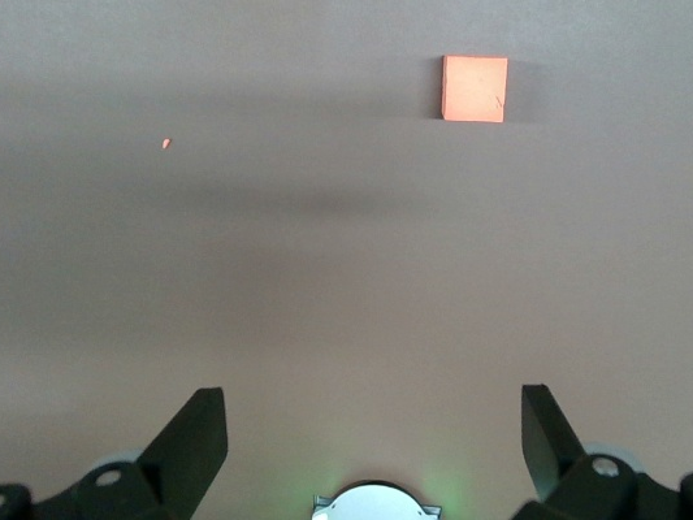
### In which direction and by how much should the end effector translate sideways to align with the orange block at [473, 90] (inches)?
3.1 inches right.

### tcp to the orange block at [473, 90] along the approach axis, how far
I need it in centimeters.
Approximately 34.8 centimeters.

